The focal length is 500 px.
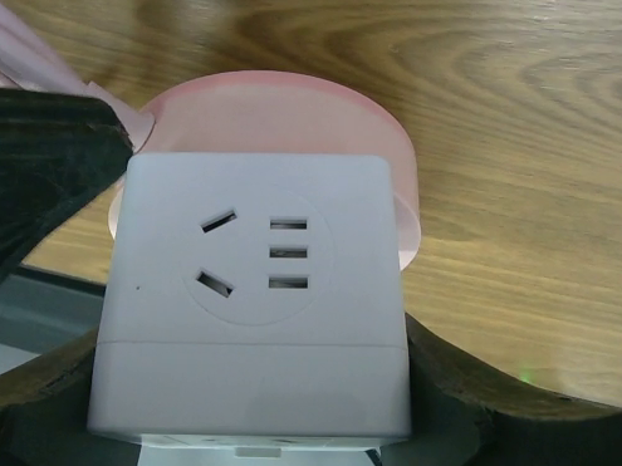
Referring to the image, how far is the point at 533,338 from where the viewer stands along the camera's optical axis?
10.30 inches

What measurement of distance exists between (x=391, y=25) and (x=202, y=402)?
0.400 feet

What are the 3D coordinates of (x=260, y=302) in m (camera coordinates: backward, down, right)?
(-0.095, 0.013, -0.010)

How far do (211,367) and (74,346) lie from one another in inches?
1.22

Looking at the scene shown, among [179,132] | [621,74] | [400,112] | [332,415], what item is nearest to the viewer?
[332,415]

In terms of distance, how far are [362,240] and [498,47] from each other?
8.8 cm

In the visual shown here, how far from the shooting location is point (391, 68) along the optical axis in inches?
6.44

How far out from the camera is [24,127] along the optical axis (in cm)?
9.1

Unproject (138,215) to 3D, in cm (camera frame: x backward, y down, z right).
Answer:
(-10.1, -0.4, -3.6)

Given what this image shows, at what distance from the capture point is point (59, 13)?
0.568ft

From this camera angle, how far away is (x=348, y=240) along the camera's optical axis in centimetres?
10.1

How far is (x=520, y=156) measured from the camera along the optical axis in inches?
7.04

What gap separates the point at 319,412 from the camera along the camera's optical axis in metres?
0.088

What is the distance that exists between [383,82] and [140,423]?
0.425ft

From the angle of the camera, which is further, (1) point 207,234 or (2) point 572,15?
(2) point 572,15

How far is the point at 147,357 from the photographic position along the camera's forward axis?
0.090 meters

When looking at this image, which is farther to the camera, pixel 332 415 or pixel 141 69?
pixel 141 69

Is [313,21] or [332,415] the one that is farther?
[313,21]

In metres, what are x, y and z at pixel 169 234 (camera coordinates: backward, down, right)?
(-0.099, 0.000, -0.029)

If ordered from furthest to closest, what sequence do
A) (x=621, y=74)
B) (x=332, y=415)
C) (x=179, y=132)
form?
(x=621, y=74) > (x=179, y=132) > (x=332, y=415)

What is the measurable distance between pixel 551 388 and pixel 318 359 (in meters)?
0.256

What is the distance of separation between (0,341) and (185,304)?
0.438 m

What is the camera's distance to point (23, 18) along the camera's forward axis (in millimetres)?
178
